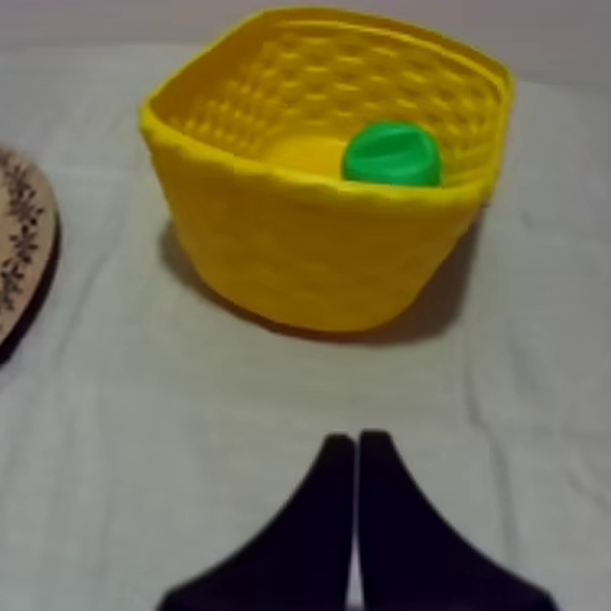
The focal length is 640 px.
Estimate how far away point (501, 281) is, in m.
0.394
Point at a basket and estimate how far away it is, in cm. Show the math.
Position in the image: (320, 249)
Endpoints: (145, 137), (487, 199)
Span in pixels = √((487 - 145)² + (199 - 137)²) = 348 px
Physical span ≈ 16.1 cm
Depth = focal length × physical span / span in pixels = 640 × 16.1 / 348 = 29.6 cm
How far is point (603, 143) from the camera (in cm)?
55.5
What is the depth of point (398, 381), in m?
0.327
